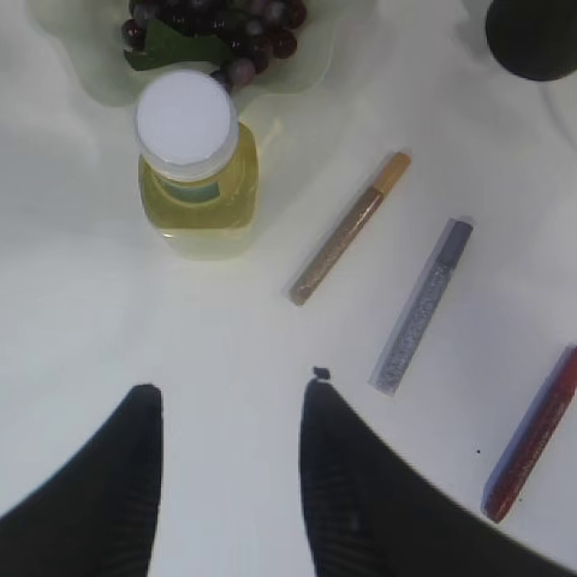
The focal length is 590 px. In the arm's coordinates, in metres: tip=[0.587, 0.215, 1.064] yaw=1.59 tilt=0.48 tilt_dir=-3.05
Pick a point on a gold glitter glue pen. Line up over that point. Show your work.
Gold glitter glue pen: at (368, 203)
Spot straight below the gripper: (239, 361)
Error right in the picture ≈ 0.089 m
Error up in the picture ≈ 0.111 m
Picture right, in the arm's axes = (cos(yaw), sin(yaw)) = (cos(1.59), sin(1.59)) = (-0.019, 1.000)
Picture up, in the arm's axes = (-sin(yaw), cos(yaw)) = (-1.000, -0.019)
Move = error right × picture right + error up × picture up = 0.089 × (-0.019, 1.000) + 0.111 × (-1.000, -0.019) = (-0.113, 0.087) m
Target = tip + move = (0.587, 0.215) + (-0.113, 0.087) = (0.474, 0.302) m
Distance to move = √((-0.113)² + 0.087²) = 0.143 m
Lined up to begin with (within 0.02 m)? 0.143 ≥ 0.02, so no
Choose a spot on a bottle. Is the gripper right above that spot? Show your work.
Bottle: at (197, 149)
Spot straight below the gripper: (239, 361)
Error right in the picture ≈ -0.016 m
Error up in the picture ≈ 0.088 m
Picture right, in the arm's axes = (cos(yaw), sin(yaw)) = (cos(1.59), sin(1.59)) = (-0.019, 1.000)
Picture up, in the arm's axes = (-sin(yaw), cos(yaw)) = (-1.000, -0.019)
Move = error right × picture right + error up × picture up = -0.016 × (-0.019, 1.000) + 0.088 × (-1.000, -0.019) = (-0.088, -0.018) m
Target = tip + move = (0.587, 0.215) + (-0.088, -0.018) = (0.499, 0.197) m
Distance to move = √((-0.088)² + (-0.018)²) = 0.090 m
Lined up (within 0.02 m)? 0.090 ≥ 0.02, so no
